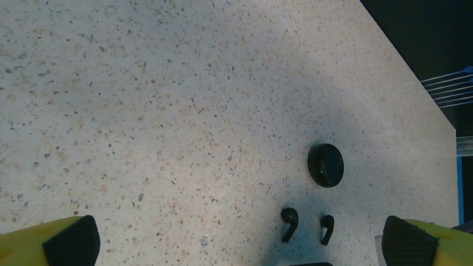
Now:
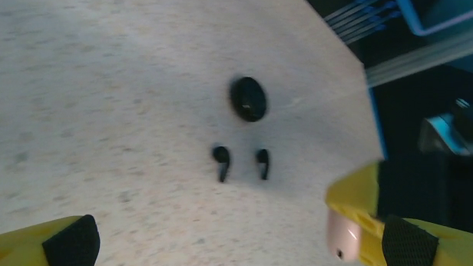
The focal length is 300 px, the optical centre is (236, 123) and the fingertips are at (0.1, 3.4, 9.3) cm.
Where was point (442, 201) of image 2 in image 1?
out of view
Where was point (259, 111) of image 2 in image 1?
[333, 179]
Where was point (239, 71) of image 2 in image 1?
[323, 134]
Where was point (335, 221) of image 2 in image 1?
out of view
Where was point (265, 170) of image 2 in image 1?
[326, 235]
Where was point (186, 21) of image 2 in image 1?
[284, 85]
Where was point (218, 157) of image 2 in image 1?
[285, 217]
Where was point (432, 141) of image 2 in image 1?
out of view
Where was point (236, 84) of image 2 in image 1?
[317, 148]
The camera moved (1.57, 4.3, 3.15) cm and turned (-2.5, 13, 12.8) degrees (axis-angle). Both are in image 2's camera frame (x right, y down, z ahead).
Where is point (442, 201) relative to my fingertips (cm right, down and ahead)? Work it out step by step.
Same point in image 1: out of view, so can't triangulate
Depth: about 14.9 cm
Right of the camera: about 10.4 cm
Down from the camera: about 3.9 cm
From the fingertips = (right, down, depth) - fingertips = (10.4, 3.9, 14.9) - (0.1, 3.4, 9.3) = (10.3, 0.5, 5.6) cm
Would the fingertips close on that exact spot? no
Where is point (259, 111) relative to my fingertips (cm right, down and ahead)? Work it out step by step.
Same point in image 1: (333, 179)
Lens distortion: small
With the camera's turn undone = (333, 179) rotated by (2.5, -13, -12.8) degrees = (270, 149)
Shift in y = 149 - 111 = 38 px
Pixels from centre = 149 - 123 = 26 px
Depth = (focal length * move down - pixels from centre * move ahead) / shift = (300 * 4.3 - 26 * 3.15) / 38 = (1290 - 81.9) / 38 = 1208.1 / 38 = 31.8 cm
Right of the camera = (x - centre x) * depth / focal length = (259 - 236) * 31.8 / 300 = 2.4 cm
Down from the camera = (y - centre y) * depth / focal length = (111 - 123) * 31.8 / 300 = -1.3 cm
From the fingertips = (right, down, depth) - fingertips = (2.4, -1.3, 31.8) - (0.1, 3.4, 9.3) = (2.3, -4.7, 22.5) cm
Would the fingertips close on that exact spot? no
